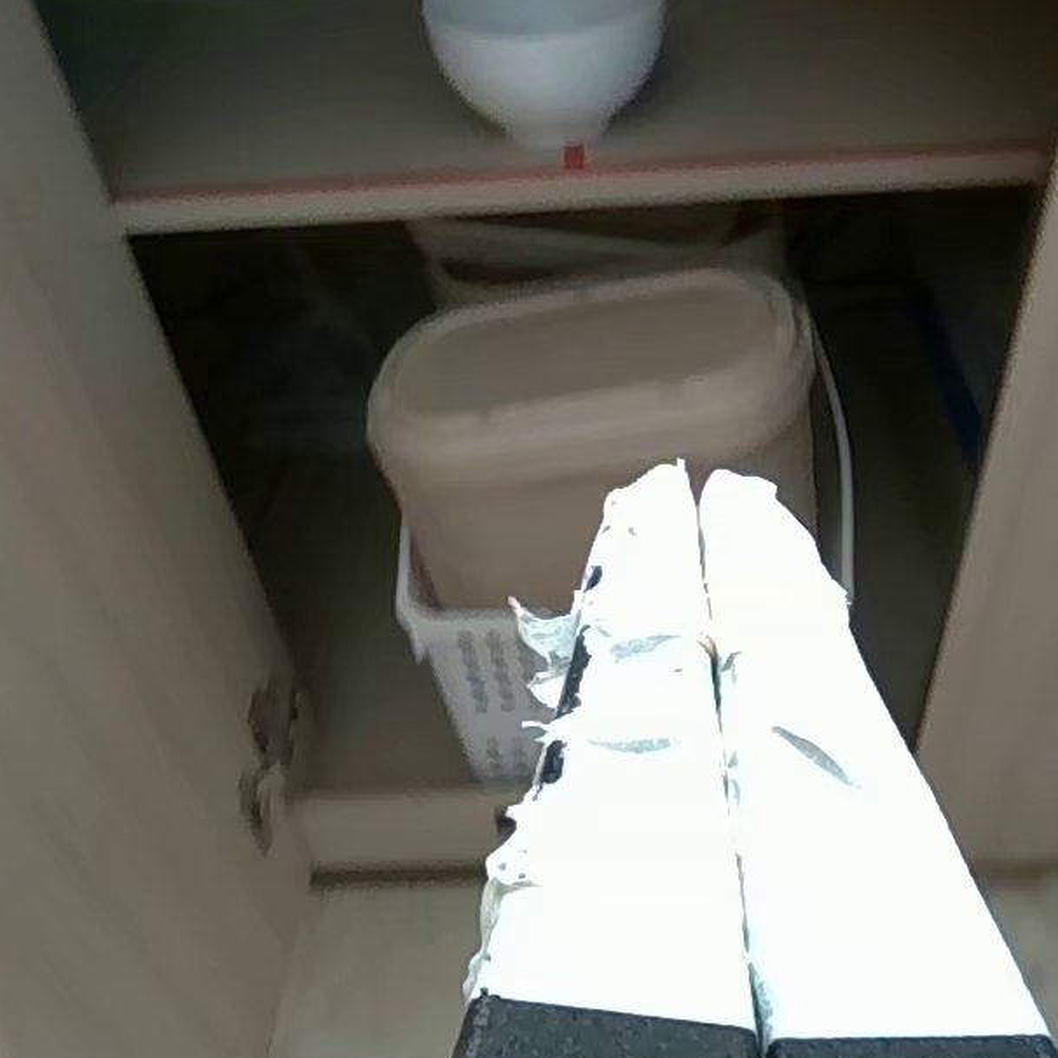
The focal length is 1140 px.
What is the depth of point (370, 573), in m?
0.959
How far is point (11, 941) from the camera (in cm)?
45.2
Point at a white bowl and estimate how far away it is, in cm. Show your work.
Pixel: (587, 37)
Edge pixels: (432, 48), (659, 48)
Size in the image = 659 - 432 = 227 px
True size ≈ 10.3 cm
Distance = focal length · true size / size in the image = 1140 · 10.3 / 227 = 51.7 cm
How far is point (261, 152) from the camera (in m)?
0.559
